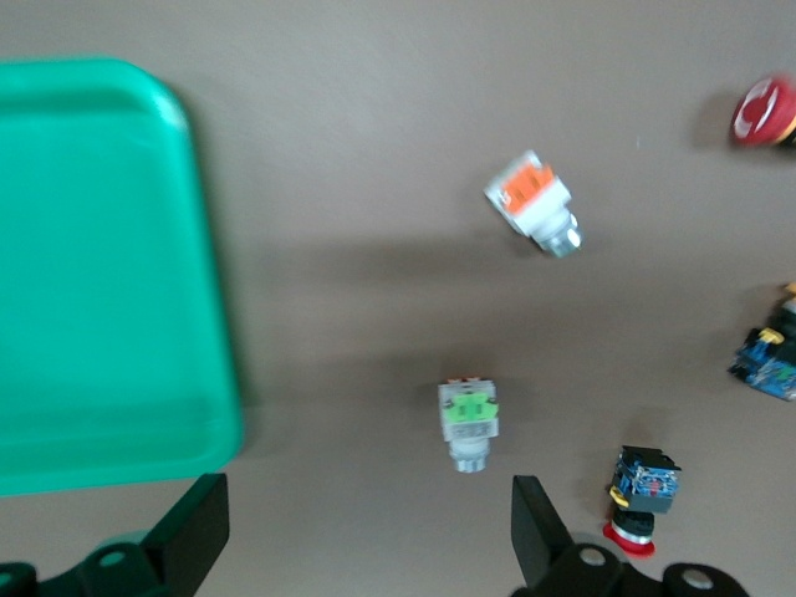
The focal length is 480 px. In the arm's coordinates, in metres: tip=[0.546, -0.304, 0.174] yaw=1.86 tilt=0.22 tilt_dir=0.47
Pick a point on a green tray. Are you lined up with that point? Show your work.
Green tray: at (120, 394)
Spot straight below the gripper: (375, 315)
Error right in the picture: about -0.185 m
Error up in the picture: about -0.053 m
Picture right, in the arm's axes = (cos(yaw), sin(yaw)) = (cos(1.86), sin(1.86)) = (-0.285, 0.958)
Picture up, in the arm's axes = (-sin(yaw), cos(yaw)) = (-0.958, -0.285)
Move = error right * picture right + error up * picture up = -0.185 * (-0.285, 0.958) + (-0.053) * (-0.958, -0.285) = (0.103, -0.162) m
Goal = tip + move = (0.546, -0.304) + (0.103, -0.162) = (0.649, -0.466) m
Length of the move = sqrt(0.103^2 + (-0.162)^2) = 0.192 m
Lined up (within 0.02 m)? 0.192 >= 0.02, so no
